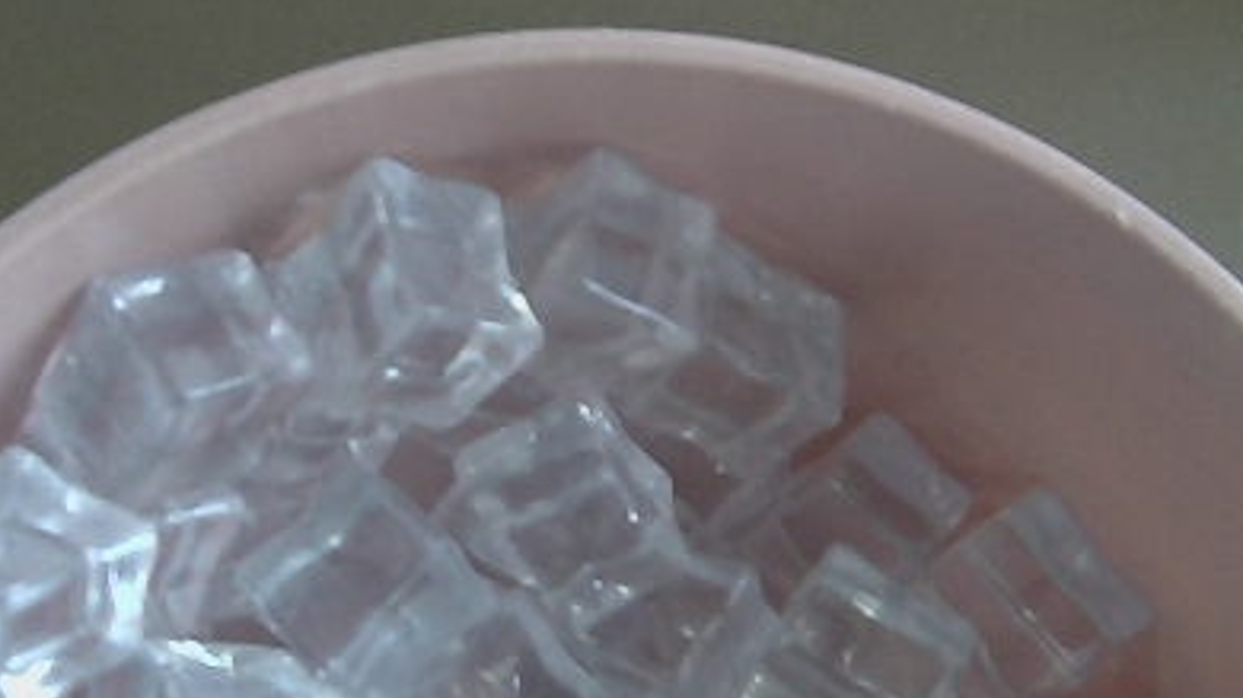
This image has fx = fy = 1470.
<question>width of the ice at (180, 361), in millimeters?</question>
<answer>Close to 25 millimeters.</answer>
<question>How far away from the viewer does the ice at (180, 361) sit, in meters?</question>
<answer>0.169 meters from the camera.</answer>
